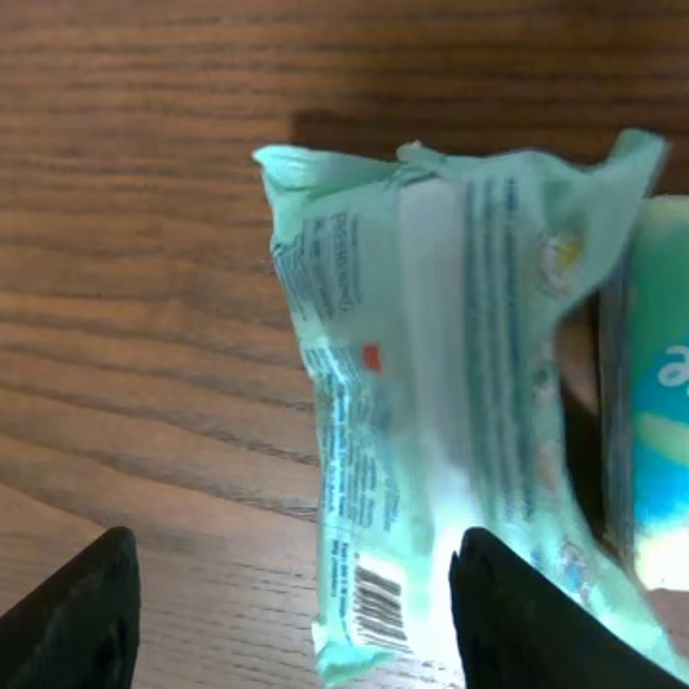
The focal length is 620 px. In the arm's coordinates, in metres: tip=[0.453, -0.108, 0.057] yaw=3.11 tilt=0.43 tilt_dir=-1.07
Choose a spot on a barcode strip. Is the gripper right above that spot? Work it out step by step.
Barcode strip: pixel (376, 590)
Where the gripper would land: (325, 494)
Offset right in the picture ≈ 0.012 m
Offset up in the picture ≈ -0.019 m
Picture right, in the arm's axes = (cos(yaw), sin(yaw)) = (cos(3.11), sin(3.11)) = (-1.000, 0.032)
Picture up, in the arm's axes = (-sin(yaw), cos(yaw)) = (-0.032, -1.000)
Move = offset right × picture right + offset up × picture up = 0.012 × (-1.000, 0.032) + (-0.019) × (-0.032, -1.000) = (-0.011, 0.019) m
Goal = tip + move = (0.453, -0.108) + (-0.011, 0.019) = (0.442, -0.089) m
Distance to move = √((-0.011)² + 0.019²) = 0.022 m
Lined up (within 0.02 m)? 0.022 ≥ 0.02, so no
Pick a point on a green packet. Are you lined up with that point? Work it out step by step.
Green packet: pixel (441, 249)
Where the gripper would land: (325, 494)
Offset right in the picture ≈ 0.022 m
Offset up in the picture ≈ 0.050 m
Picture right, in the arm's axes = (cos(yaw), sin(yaw)) = (cos(3.11), sin(3.11)) = (-1.000, 0.032)
Picture up, in the arm's axes = (-sin(yaw), cos(yaw)) = (-0.032, -1.000)
Move = offset right × picture right + offset up × picture up = 0.022 × (-1.000, 0.032) + 0.050 × (-0.032, -1.000) = (-0.024, -0.049) m
Goal = tip + move = (0.453, -0.108) + (-0.024, -0.049) = (0.429, -0.157) m
Distance to move = √((-0.024)² + (-0.049)²) = 0.055 m
Lined up (within 0.02 m)? 0.055 ≥ 0.02, so no
